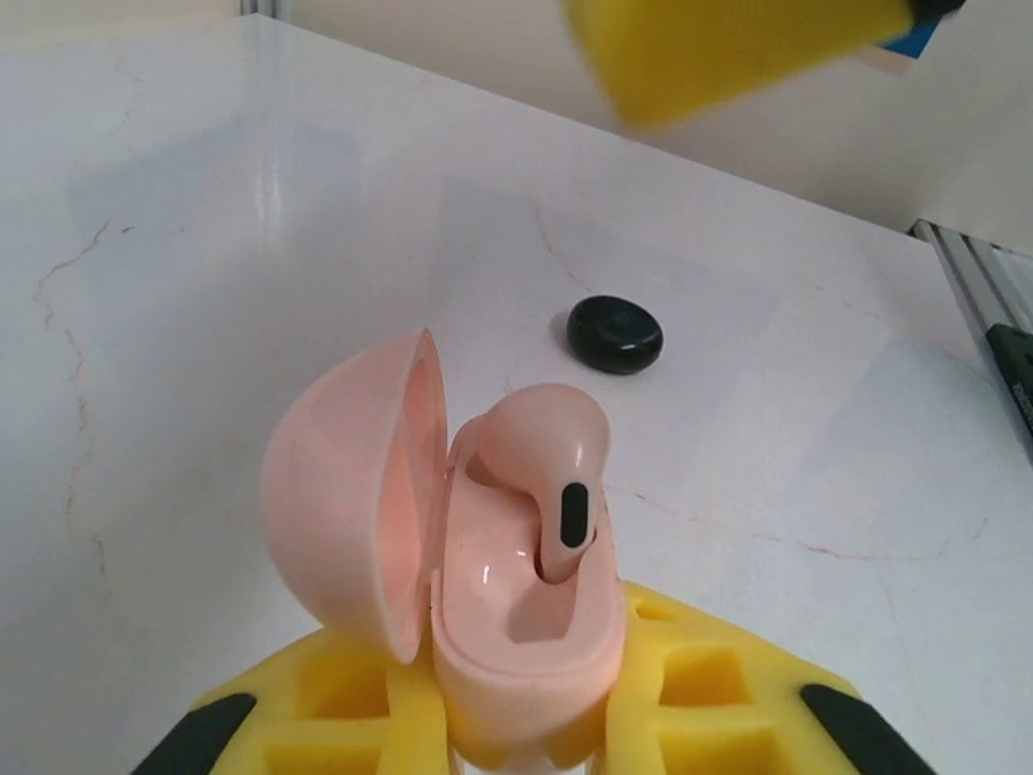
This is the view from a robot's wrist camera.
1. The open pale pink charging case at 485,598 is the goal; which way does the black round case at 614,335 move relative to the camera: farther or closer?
closer
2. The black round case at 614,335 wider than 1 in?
yes
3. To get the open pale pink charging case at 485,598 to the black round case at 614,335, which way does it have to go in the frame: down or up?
up
